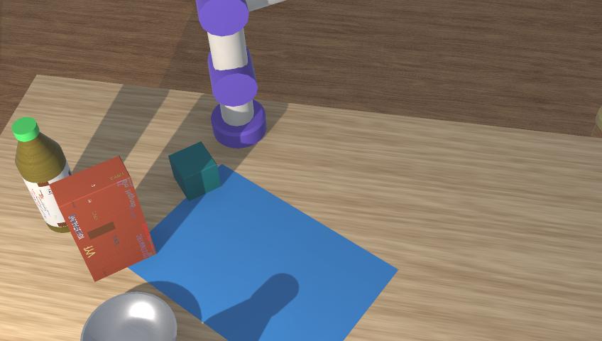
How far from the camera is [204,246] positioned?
0.998 m

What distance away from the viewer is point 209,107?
3.831 ft

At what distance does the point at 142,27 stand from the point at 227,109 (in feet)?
4.773

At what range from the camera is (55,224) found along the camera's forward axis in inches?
39.49

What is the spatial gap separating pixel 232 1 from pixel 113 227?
321 mm

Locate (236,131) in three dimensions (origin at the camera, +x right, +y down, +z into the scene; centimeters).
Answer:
(-9.8, -5.8, 108.5)

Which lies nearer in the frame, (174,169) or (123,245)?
(123,245)

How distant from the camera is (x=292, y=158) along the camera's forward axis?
109.4 centimetres

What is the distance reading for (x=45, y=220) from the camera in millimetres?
1013

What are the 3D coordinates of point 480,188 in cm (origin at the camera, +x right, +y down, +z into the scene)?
(26.1, 2.6, 104.7)

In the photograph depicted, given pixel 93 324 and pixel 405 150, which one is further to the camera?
pixel 405 150

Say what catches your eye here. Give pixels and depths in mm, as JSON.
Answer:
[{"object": "box", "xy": [104, 217], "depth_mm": 888}, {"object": "cube", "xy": [194, 170], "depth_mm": 1016}]

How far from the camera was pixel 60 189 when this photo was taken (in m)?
0.853

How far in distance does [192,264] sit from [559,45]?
5.596 feet

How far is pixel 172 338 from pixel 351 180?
349 mm

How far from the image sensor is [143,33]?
7.821 feet

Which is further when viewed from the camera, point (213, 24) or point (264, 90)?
point (264, 90)

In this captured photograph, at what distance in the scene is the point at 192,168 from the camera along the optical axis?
1.019 m
